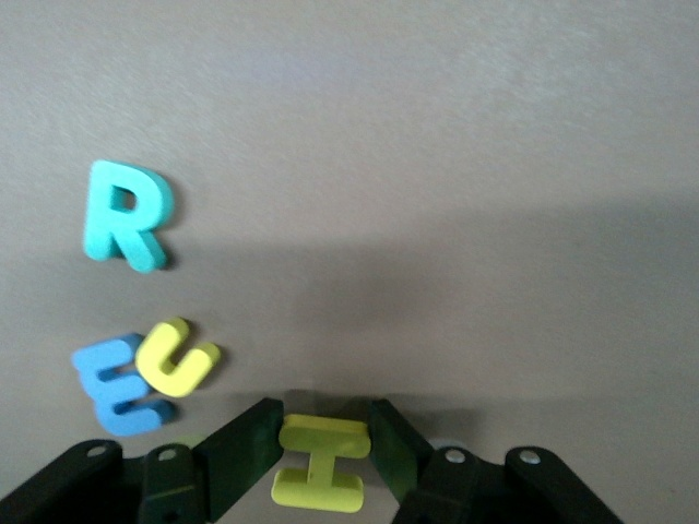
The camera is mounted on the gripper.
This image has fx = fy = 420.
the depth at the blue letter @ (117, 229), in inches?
Somewhere near 5.5 inches.

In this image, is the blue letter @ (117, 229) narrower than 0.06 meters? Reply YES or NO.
YES

